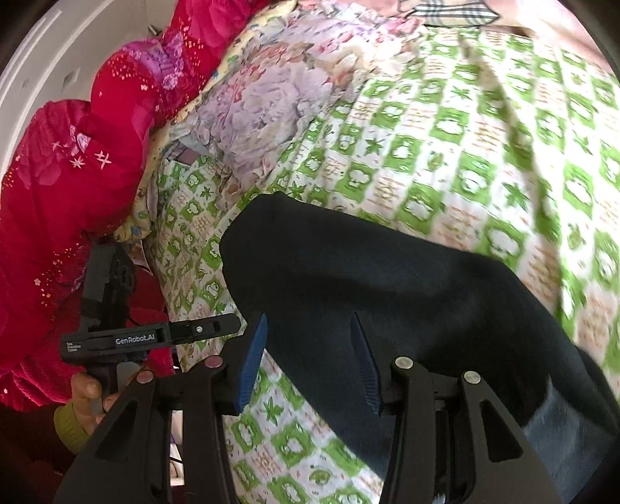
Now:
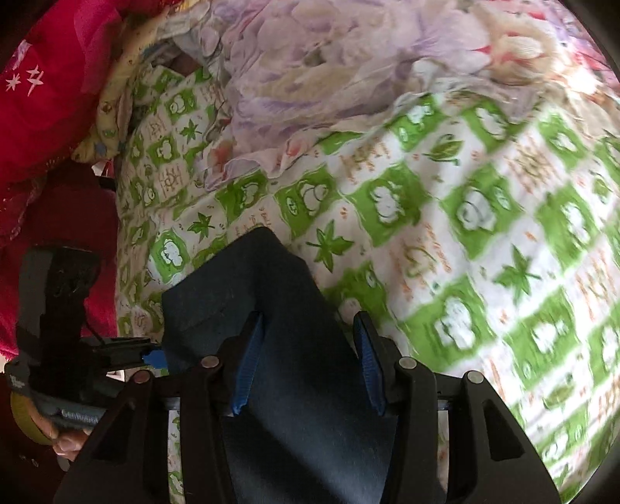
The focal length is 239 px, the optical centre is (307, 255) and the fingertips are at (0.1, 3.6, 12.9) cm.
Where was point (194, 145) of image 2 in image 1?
[212, 200]
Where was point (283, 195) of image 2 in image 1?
[270, 188]
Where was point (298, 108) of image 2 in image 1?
[263, 148]
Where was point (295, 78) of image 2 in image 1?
[257, 135]
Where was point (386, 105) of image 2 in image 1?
[296, 130]
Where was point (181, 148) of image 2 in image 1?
[203, 204]
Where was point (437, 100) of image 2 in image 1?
[320, 116]
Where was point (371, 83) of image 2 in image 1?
[289, 124]
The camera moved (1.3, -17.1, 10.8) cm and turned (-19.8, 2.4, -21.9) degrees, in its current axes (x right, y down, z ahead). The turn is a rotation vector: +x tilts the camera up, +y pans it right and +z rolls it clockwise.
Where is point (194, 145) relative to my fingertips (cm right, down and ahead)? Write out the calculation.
Match in image 1: (212, 200)
Lens distortion: large, but it mostly cancels out here
Corrected for the turn = (212, 200) rotated by (19.8, -2.4, 21.9) degrees = (232, 58)
Parallax in y = 58 - 145 = -87 px
Pixels from centre = 58 - 255 = -197 px
Depth = (focal length * move down - pixels from centre * move ahead) / parallax = (239 * (-17.1) - (-197) * 10.8) / (-87) = (-4086.9 - (-2127.6)) / (-87) = -1959.3 / (-87) = 22.5 cm
Right of the camera ~ -12.6 cm
Down from the camera ~ -12.3 cm
Offset = (right, down, depth) - fingertips = (-12.6, -12.3, 22.5) - (0.1, 3.6, 12.9) = (-12.7, -15.9, 9.6) cm
Is that point where the fingertips would close? no
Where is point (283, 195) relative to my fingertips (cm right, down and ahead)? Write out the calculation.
Match in image 1: (270, 188)
Lens distortion: small
Corrected for the turn = (270, 188) rotated by (19.8, -2.4, 21.9) degrees = (303, 72)
Parallax in y = 72 - 195 = -123 px
Pixels from centre = 72 - 255 = -183 px
Depth = (focal length * move down - pixels from centre * move ahead) / parallax = (239 * (-17.1) - (-183) * 10.8) / (-123) = (-4086.9 - (-1976.4)) / (-123) = -2110.5 / (-123) = 17.2 cm
Right of the camera = (x - centre x) * depth / focal length = (283 - 307) * 17.2 / 239 = -1.7 cm
Down from the camera = (y - centre y) * depth / focal length = (195 - 255) * 17.2 / 239 = -4.3 cm
Offset = (right, down, depth) - fingertips = (-1.7, -4.3, 17.2) - (0.1, 3.6, 12.9) = (-1.8, -7.9, 4.3) cm
Is that point where the fingertips would close? no
